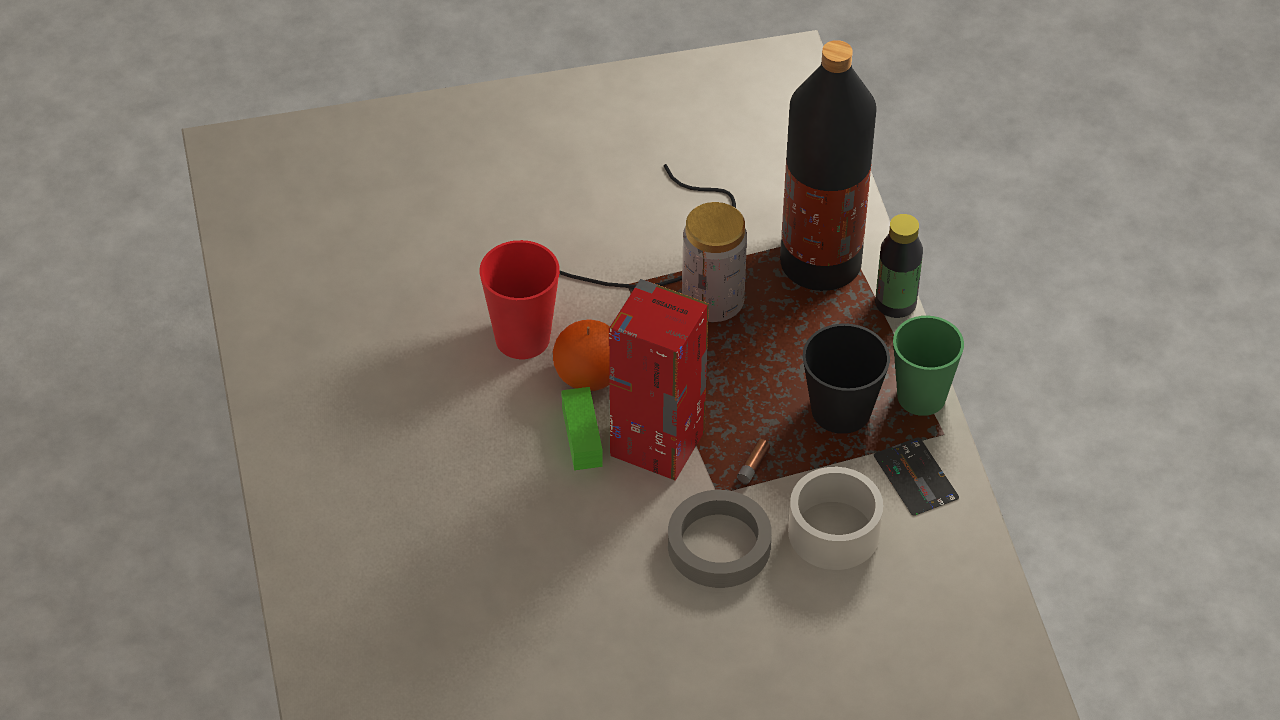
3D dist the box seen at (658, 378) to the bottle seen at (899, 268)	0.33 m.
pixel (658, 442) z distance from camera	2.79 m.
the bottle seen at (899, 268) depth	2.90 m.
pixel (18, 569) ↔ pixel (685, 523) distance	1.21 m.
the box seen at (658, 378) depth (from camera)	2.71 m.
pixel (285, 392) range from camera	2.90 m.
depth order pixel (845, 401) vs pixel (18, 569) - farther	Pixel (18, 569).
